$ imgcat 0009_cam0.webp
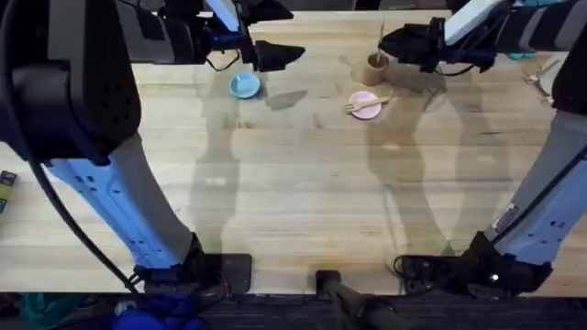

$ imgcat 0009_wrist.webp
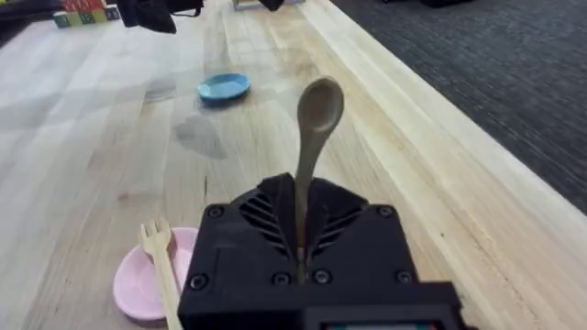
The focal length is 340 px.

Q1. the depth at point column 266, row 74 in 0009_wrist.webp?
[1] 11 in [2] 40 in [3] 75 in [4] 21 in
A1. 4

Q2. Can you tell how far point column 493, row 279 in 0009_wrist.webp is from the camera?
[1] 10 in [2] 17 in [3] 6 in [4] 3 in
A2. 1

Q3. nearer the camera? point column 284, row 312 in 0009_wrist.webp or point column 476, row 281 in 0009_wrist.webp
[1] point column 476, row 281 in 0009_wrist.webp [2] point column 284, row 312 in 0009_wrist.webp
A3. 2

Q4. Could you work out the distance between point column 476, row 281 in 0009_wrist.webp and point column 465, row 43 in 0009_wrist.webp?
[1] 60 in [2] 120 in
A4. 2

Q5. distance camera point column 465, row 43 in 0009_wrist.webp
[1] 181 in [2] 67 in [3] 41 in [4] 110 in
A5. 4

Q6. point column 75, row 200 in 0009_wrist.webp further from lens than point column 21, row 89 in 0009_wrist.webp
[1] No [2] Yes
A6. 1

